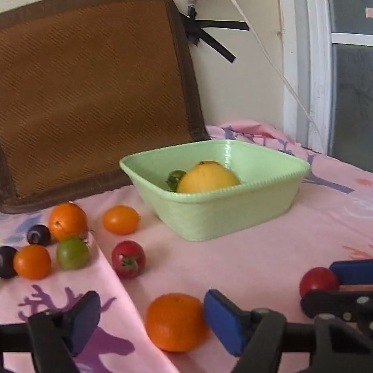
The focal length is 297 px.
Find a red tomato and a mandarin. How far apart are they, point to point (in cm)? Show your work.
Red tomato: at (128, 258), depth ≈ 22.0 cm
Mandarin: at (175, 322), depth ≈ 15.3 cm
Gap across the image ≈ 4.2 cm
Depth gap = 22.0 − 15.3 = 6.7 cm
Straight-line distance = √(gap across the image² + depth gap²) = √(4.2² + 6.7²) = 7.9 cm
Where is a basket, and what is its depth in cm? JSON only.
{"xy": [228, 210], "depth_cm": 25.2}
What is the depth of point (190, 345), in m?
0.155
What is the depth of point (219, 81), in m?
0.536
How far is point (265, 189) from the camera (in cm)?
25.5
